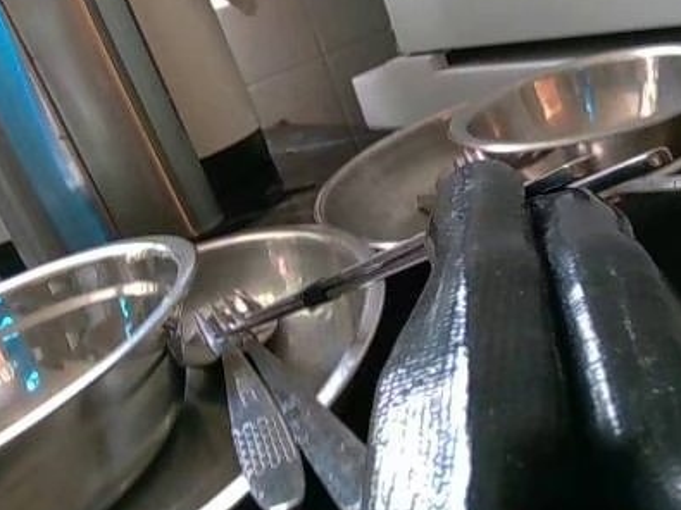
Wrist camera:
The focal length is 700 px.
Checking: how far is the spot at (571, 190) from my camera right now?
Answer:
The camera is 0.094 m from the spot at (571, 190).
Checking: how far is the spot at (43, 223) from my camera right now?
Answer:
The camera is 0.390 m from the spot at (43, 223).
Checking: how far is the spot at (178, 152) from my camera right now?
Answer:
The camera is 0.413 m from the spot at (178, 152).
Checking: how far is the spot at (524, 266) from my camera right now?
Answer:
The camera is 0.067 m from the spot at (524, 266).
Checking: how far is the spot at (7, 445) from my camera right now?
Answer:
The camera is 0.181 m from the spot at (7, 445).
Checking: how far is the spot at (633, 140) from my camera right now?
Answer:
The camera is 0.238 m from the spot at (633, 140).
